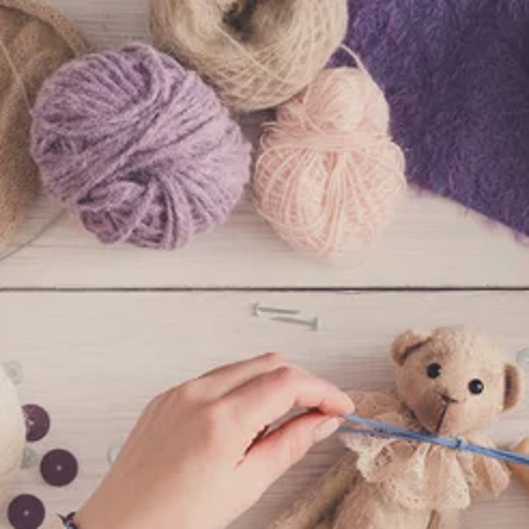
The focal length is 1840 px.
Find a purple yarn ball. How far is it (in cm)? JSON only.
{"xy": [138, 147], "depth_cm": 95.1}
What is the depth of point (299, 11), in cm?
96.2
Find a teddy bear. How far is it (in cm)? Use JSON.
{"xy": [392, 504], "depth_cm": 98.0}
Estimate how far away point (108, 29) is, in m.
1.04
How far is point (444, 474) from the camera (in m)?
0.97
